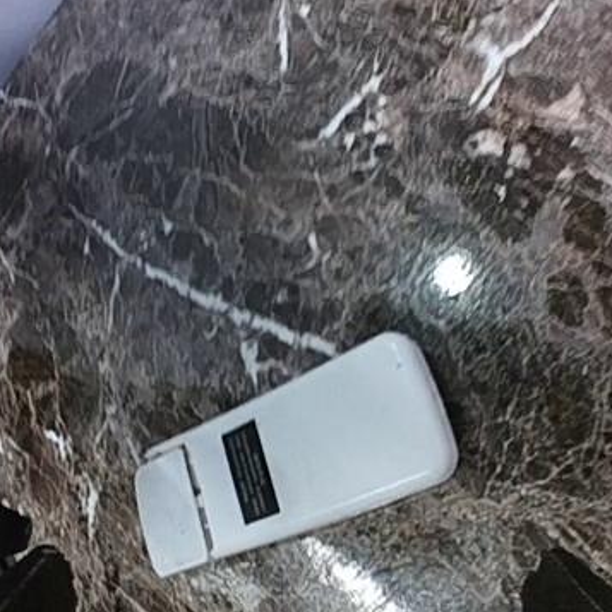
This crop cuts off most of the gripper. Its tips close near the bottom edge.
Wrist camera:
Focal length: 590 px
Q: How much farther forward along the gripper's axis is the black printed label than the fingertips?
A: Approximately 10.5 cm.
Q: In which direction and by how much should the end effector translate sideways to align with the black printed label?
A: Left: 2.1 cm.
